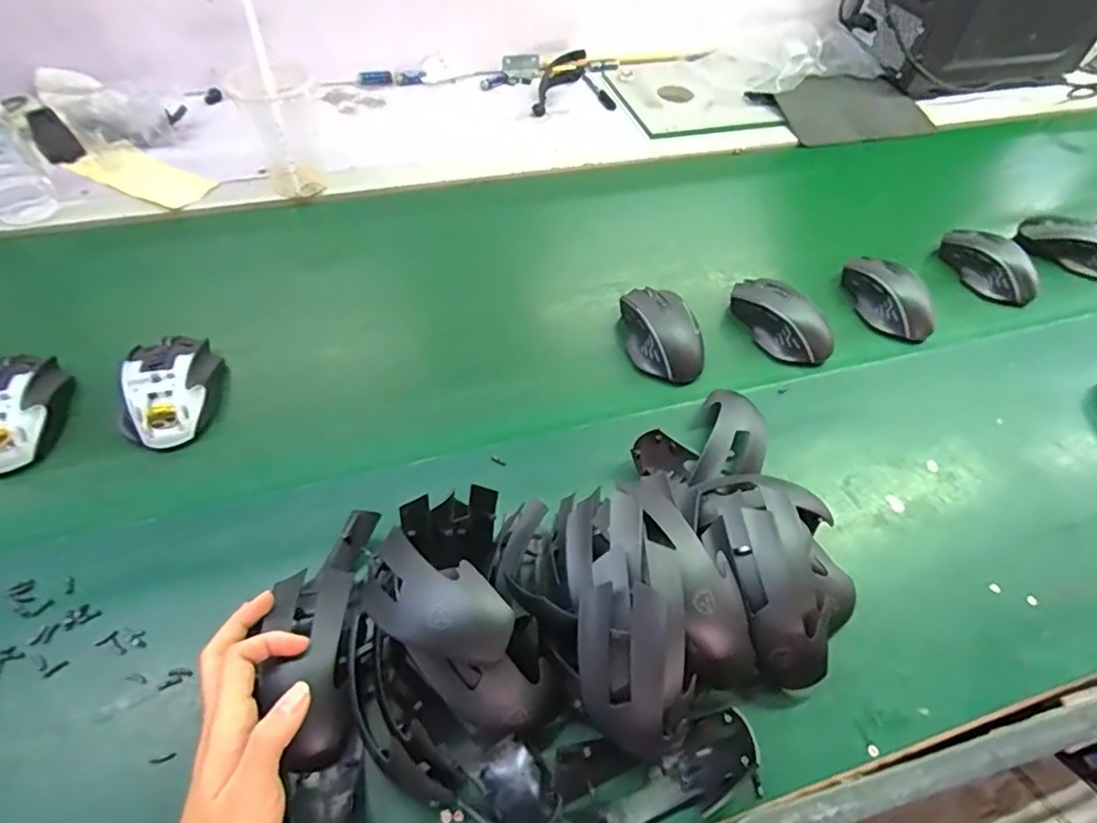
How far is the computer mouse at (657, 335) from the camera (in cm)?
58.7
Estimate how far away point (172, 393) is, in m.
0.49
